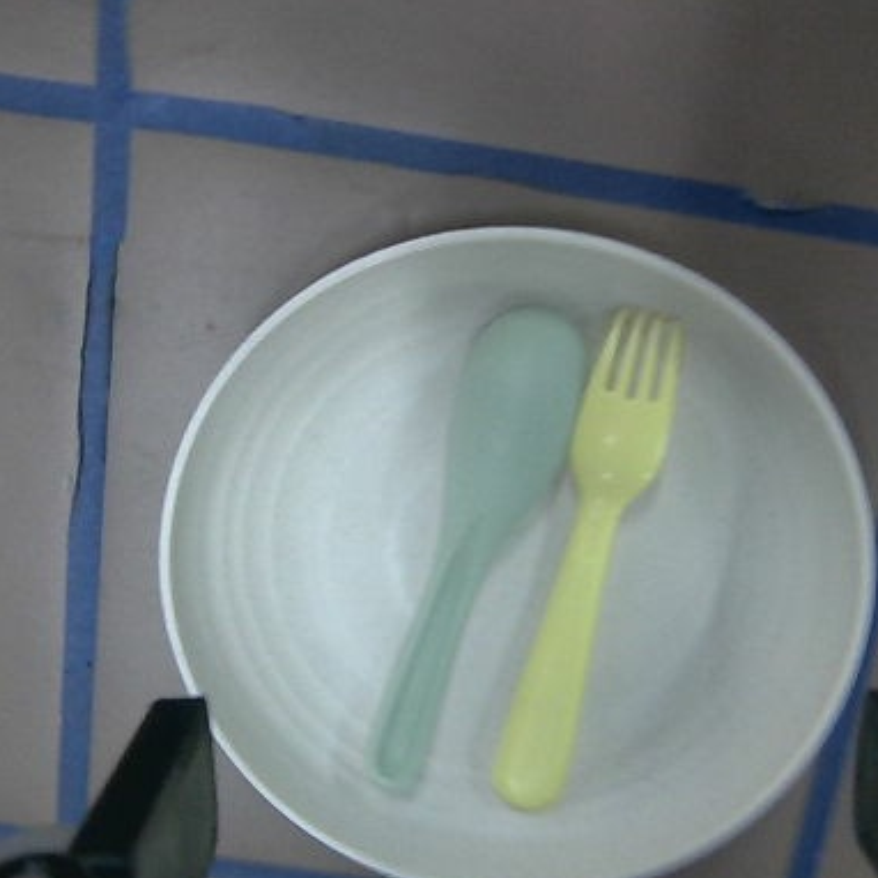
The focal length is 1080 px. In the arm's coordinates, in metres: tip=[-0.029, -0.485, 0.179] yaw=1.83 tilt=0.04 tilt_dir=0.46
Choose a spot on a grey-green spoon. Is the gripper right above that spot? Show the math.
Grey-green spoon: at (515, 403)
Where the gripper would land: (500, 460)
Offset right in the picture ≈ 0.005 m
Offset up in the picture ≈ 0.017 m
Picture right, in the arm's axes = (cos(yaw), sin(yaw)) = (cos(1.83), sin(1.83)) = (-0.256, 0.967)
Picture up, in the arm's axes = (-sin(yaw), cos(yaw)) = (-0.967, -0.256)
Move = offset right × picture right + offset up × picture up = 0.005 × (-0.256, 0.967) + 0.017 × (-0.967, -0.256) = (-0.018, 0.000) m
New position = tip + move = (-0.029, -0.485) + (-0.018, 0.000) = (-0.047, -0.485) m
Distance to move = √((-0.018)² + 0.000²) = 0.018 m
Lined up (within 0.02 m)? 0.018 < 0.02, so yes
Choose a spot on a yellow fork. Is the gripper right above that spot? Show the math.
Yellow fork: at (624, 426)
Where the gripper would land: (500, 460)
Offset right in the picture ≈ 0.034 m
Offset up in the picture ≈ 0.013 m
Picture right, in the arm's axes = (cos(yaw), sin(yaw)) = (cos(1.83), sin(1.83)) = (-0.256, 0.967)
Picture up, in the arm's axes = (-sin(yaw), cos(yaw)) = (-0.967, -0.256)
Move = offset right × picture right + offset up × picture up = 0.034 × (-0.256, 0.967) + 0.013 × (-0.967, -0.256) = (-0.021, 0.030) m
New position = tip + move = (-0.029, -0.485) + (-0.021, 0.030) = (-0.050, -0.455) m
Distance to move = √((-0.021)² + 0.030²) = 0.037 m
Lined up (within 0.02 m)? 0.037 ≥ 0.02, so no
